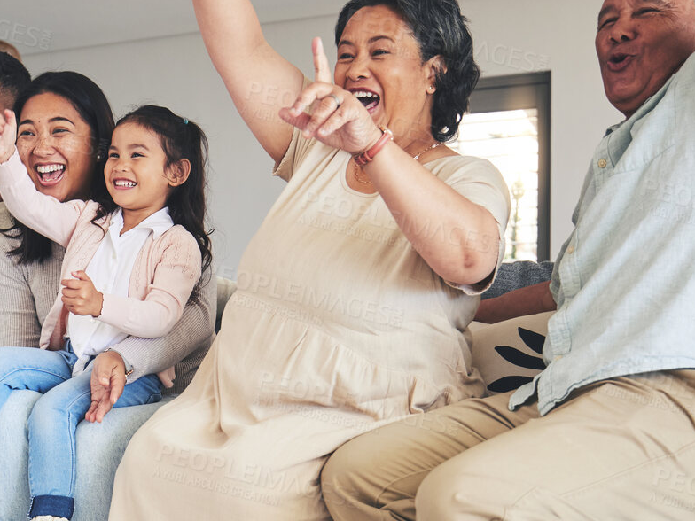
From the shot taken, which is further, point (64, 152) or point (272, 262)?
point (64, 152)

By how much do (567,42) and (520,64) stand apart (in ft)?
1.00

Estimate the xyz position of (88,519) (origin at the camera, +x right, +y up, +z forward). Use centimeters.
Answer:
(-43, -43, 205)

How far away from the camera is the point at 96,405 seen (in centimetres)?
209

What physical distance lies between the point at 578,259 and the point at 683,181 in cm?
19

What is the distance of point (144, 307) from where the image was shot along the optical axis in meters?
2.20

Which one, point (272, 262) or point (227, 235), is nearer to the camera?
point (272, 262)

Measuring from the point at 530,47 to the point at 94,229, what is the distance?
17.0ft

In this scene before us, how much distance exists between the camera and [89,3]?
24.6 feet

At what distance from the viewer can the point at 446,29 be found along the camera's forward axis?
2184 mm

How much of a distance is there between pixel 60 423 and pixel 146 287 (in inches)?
13.9

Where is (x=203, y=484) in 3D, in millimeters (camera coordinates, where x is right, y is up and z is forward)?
(-216, -336, 1877)

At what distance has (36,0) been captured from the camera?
7.44 metres

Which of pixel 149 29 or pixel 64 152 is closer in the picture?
pixel 64 152

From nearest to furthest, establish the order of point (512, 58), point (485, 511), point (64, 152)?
point (485, 511)
point (64, 152)
point (512, 58)

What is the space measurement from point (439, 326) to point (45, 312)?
87 cm

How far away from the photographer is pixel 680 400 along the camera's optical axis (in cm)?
171

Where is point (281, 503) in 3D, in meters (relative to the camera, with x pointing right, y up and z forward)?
(-0.10, -0.36, 1.84)

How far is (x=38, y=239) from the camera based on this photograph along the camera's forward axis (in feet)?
8.05

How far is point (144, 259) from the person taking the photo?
2.31 m

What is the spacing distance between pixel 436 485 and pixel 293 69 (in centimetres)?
88

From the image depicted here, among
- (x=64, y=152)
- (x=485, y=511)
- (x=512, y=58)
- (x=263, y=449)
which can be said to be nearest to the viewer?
(x=485, y=511)

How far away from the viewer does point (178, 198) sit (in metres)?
2.45
